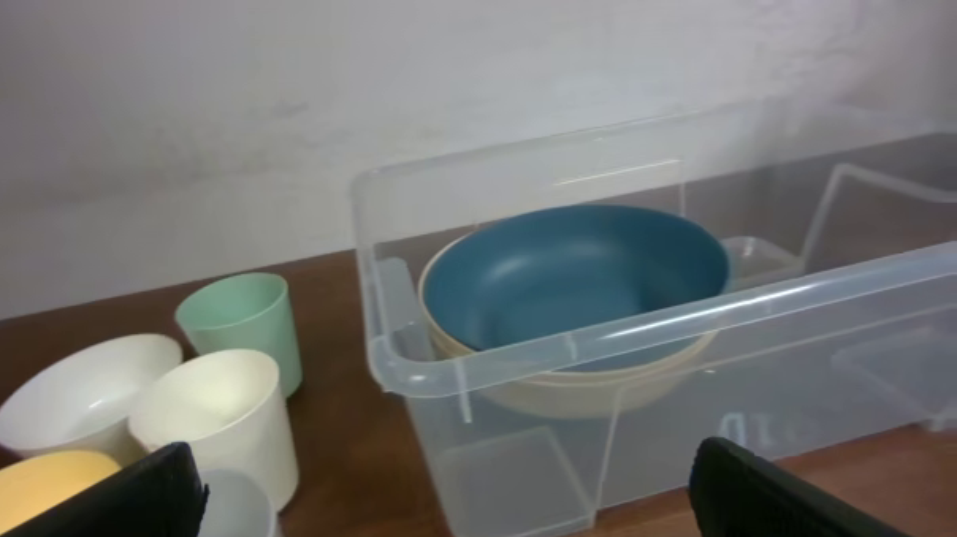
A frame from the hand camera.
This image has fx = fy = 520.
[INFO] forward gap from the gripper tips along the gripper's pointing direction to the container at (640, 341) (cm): 9.7
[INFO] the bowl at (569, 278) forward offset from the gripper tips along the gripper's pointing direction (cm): 31.9
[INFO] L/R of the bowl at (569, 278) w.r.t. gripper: right
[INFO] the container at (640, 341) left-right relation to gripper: right
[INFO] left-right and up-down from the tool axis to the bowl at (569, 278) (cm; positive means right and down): [9.8, 11.1]
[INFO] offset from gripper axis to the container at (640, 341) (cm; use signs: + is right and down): [7.3, 3.3]
